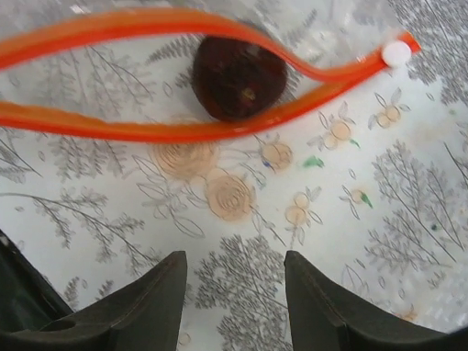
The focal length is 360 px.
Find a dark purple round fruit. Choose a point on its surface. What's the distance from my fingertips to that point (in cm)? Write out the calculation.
Where the fingertips would meet: pixel (234, 261), depth ≈ 14.9 cm
Dark purple round fruit: pixel (239, 77), depth ≈ 17.9 cm
Forward = object depth − fingertip depth = 17.9 − 14.9 = 3.0 cm
Right of the fingertips ≈ 0.2 cm
Down from the fingertips ≈ -8.7 cm
Total distance = √(forward² + right² + down²) = √(3.0² + 0.2² + (-8.7)²) = 9.2 cm
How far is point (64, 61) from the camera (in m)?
0.212
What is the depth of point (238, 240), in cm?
22.1
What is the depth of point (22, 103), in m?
0.209
